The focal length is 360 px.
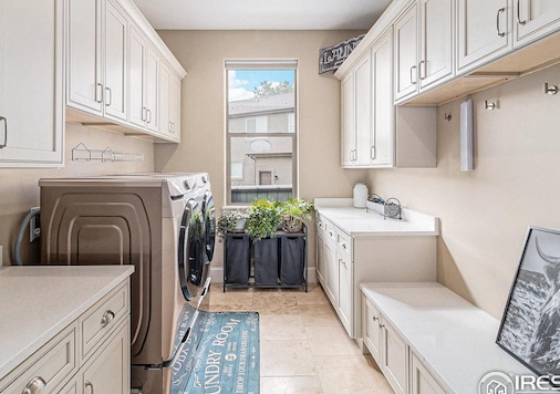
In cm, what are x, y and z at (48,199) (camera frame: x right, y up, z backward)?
(-116, -1, -174)

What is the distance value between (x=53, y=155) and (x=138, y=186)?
1.27 ft

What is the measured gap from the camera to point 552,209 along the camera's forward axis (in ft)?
5.19

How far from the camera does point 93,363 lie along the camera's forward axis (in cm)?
129

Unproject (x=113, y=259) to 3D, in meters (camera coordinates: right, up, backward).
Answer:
(-0.82, -0.31, -1.74)

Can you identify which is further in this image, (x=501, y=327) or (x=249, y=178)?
(x=249, y=178)

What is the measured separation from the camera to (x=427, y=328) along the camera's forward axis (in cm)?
182

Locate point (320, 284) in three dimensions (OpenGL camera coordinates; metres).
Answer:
(0.44, -0.97, -4.05)

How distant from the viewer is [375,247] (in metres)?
2.56

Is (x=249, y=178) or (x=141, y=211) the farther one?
(x=249, y=178)

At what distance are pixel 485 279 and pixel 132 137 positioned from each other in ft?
10.1

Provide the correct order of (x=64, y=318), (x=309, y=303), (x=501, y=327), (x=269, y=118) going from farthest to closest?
(x=269, y=118) → (x=309, y=303) → (x=501, y=327) → (x=64, y=318)

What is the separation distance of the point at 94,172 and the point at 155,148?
1464 millimetres

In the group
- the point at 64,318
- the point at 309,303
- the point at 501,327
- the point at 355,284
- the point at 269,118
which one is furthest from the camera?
the point at 269,118

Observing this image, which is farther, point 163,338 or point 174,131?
point 174,131

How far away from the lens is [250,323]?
309 centimetres

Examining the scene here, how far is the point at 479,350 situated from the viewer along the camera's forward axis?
160 cm

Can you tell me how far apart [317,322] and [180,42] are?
10.9ft

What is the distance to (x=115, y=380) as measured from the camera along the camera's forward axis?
58.5 inches

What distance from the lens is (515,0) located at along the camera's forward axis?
4.47 ft

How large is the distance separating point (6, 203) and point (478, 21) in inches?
92.7

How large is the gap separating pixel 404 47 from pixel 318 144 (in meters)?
1.89

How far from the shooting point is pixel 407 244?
2596 millimetres
